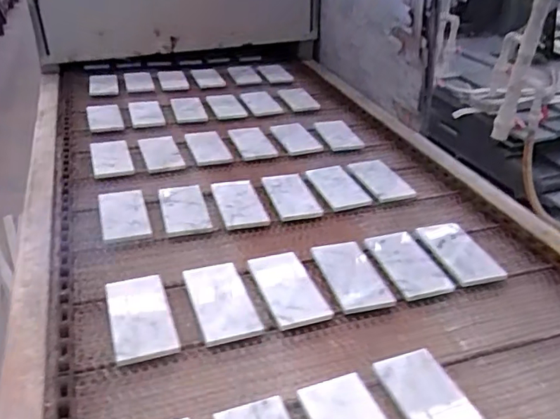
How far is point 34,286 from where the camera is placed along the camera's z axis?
0.788 meters

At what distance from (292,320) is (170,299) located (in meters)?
0.198

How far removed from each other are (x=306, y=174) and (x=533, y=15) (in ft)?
5.411

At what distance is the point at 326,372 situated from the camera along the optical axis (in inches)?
26.53

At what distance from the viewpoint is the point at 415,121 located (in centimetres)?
150.1

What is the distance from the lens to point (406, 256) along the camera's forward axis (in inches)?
35.73

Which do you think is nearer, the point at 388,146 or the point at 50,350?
the point at 50,350

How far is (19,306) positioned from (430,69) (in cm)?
110.5

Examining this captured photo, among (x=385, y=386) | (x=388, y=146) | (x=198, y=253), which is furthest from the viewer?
(x=388, y=146)

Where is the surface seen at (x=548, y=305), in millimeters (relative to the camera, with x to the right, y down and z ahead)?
(424, 152, 817)

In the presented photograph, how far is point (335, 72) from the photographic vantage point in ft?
6.828

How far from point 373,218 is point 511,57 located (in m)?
2.016

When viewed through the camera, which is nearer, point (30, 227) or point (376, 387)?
point (376, 387)

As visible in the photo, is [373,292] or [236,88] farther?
[236,88]

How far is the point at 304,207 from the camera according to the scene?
1.032m

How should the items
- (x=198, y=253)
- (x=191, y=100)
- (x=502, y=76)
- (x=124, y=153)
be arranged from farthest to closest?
1. (x=502, y=76)
2. (x=191, y=100)
3. (x=124, y=153)
4. (x=198, y=253)

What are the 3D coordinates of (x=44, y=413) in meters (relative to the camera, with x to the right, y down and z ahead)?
(-0.279, 0.242, 0.612)

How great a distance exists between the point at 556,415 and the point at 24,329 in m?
0.701

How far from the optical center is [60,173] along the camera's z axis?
113.1 centimetres

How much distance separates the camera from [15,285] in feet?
2.634

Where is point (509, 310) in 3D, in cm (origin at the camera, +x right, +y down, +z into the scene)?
(35.7, 15.7, 80.4)

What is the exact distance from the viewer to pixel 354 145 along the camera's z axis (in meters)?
1.370

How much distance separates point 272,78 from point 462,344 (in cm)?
149.9
